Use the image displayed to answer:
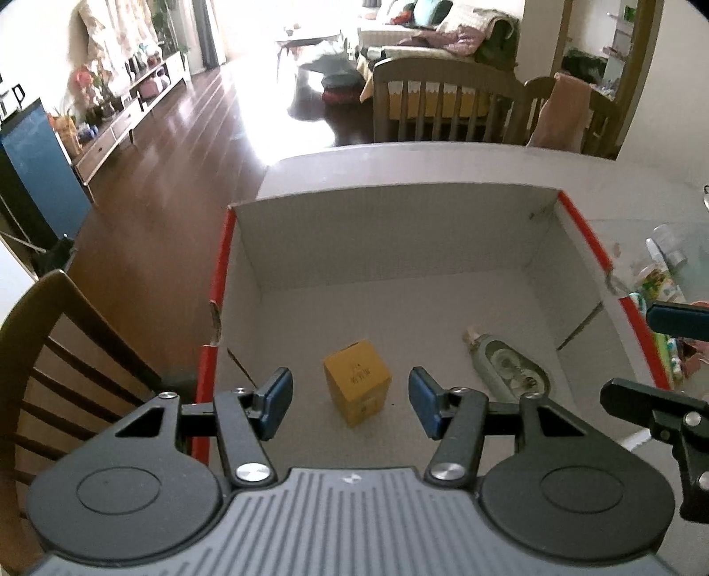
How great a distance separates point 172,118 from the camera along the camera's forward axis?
239.1cm

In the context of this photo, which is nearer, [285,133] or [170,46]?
[285,133]

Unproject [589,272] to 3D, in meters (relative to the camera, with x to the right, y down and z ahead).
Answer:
(0.193, -0.020, 0.219)

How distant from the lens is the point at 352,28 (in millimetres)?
2423

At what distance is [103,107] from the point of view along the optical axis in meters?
1.77

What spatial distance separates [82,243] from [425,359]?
210.7 cm

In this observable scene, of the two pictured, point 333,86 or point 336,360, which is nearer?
point 336,360

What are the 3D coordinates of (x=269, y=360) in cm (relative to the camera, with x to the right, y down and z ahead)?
(-7.0, 5.5, 28.0)

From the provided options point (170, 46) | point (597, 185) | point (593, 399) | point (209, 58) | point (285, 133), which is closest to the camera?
point (593, 399)

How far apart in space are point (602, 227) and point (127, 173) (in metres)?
2.63

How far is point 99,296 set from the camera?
1.28 m

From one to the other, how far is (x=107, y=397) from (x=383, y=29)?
107.18 inches

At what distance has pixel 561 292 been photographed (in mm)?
262

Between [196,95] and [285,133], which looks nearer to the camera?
[285,133]

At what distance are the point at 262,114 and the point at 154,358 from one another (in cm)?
199.9

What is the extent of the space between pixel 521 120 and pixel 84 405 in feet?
4.07

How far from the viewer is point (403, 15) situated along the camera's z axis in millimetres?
2217

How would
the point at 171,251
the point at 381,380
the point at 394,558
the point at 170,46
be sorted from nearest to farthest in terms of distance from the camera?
the point at 394,558, the point at 381,380, the point at 171,251, the point at 170,46

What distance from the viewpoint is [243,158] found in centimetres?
186.8

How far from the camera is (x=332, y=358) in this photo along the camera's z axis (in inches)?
7.93

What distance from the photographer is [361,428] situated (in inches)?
9.64

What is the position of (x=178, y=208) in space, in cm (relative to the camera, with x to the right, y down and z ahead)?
(-95.2, -48.6, 162.1)

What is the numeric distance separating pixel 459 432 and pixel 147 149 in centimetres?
284.9
